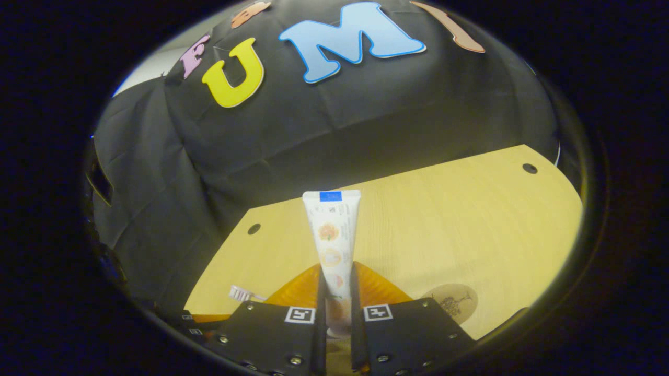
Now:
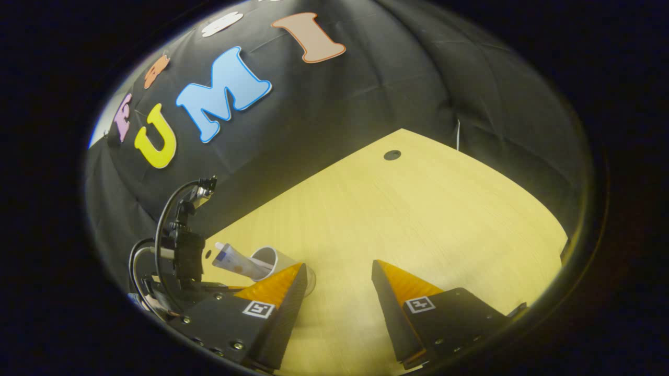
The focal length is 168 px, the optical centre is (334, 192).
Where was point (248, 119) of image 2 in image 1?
[385, 71]
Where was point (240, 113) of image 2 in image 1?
[376, 60]
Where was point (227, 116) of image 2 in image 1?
[356, 58]
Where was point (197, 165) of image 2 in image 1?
[284, 110]
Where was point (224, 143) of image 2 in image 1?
[339, 89]
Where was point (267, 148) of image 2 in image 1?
[401, 112]
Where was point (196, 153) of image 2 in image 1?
[289, 94]
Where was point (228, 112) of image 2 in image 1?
[360, 54]
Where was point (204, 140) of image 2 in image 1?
[308, 79]
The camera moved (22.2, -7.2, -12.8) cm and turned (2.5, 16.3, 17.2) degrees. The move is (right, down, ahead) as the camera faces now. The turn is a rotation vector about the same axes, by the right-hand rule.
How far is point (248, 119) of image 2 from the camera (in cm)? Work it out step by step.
In image 1: (385, 71)
Lens distortion: too large to triangulate
Depth by eye: about 45.6 cm
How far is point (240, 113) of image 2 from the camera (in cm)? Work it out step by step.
In image 1: (376, 60)
Lens distortion: too large to triangulate
Depth by eye: about 43.4 cm
